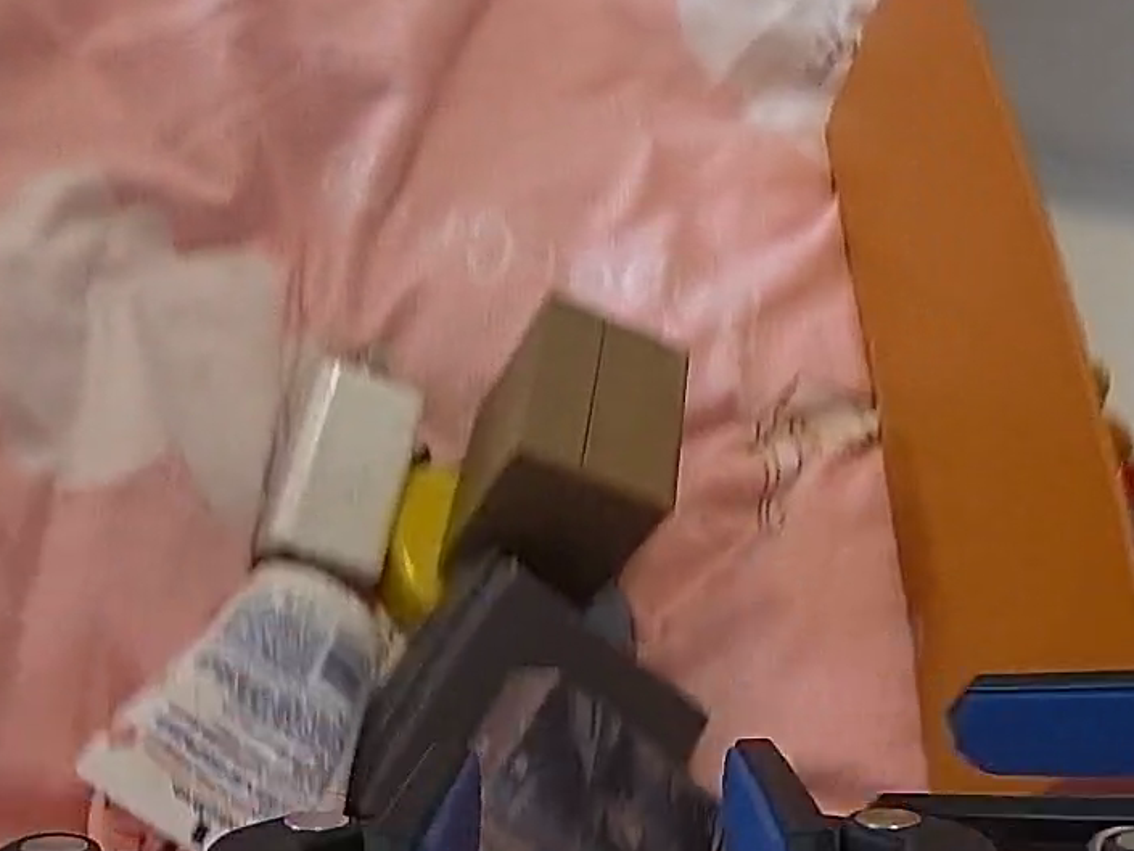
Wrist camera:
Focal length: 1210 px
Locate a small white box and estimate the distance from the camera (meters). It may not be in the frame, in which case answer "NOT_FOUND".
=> (343, 475), 0.32 metres
